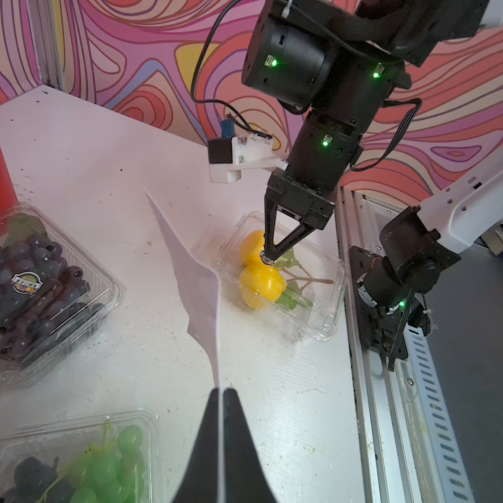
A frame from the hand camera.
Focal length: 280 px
<question>Approach-axis distance from fingertips to the small round sticker at 267,260, please. Use m. Tell me briefly.</question>
<answer>Still 0.262 m.</answer>
<question>Determine the left-right offset of the small round sticker at 267,260 from the fingertips. Use m. Tell me briefly.</question>
<answer>0.061 m to the right or so.</answer>
